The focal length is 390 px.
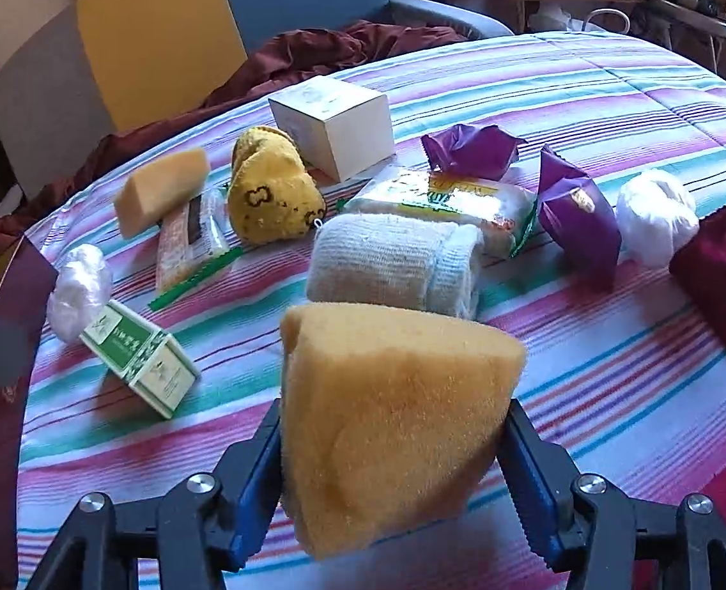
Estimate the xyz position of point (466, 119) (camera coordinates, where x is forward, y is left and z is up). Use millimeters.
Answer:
(293, -83, 145)

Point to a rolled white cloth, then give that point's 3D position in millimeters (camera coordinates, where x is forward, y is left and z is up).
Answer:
[396,264], at (145, -12, 11)

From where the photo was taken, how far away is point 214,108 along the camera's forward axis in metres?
0.44

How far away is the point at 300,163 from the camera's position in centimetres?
21.7

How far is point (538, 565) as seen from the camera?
99mm

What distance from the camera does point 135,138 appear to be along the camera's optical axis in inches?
16.82

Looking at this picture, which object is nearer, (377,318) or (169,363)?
(377,318)

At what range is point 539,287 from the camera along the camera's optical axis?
0.17 m

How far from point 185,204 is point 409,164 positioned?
161 millimetres

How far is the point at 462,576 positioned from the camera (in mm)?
103

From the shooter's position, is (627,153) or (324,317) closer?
(324,317)

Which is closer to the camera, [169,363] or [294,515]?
[294,515]

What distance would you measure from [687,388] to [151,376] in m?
0.23

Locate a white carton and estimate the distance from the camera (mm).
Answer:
(335, 127), 237 mm

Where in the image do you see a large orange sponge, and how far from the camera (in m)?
(396, 423), 0.086 m

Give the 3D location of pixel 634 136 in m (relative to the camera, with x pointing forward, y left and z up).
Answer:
(0.242, -0.216, 0.130)

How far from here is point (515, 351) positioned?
3.85 inches

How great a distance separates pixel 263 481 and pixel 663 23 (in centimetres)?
182.0

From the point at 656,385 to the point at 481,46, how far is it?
1.515 ft

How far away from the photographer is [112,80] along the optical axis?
2.336ft
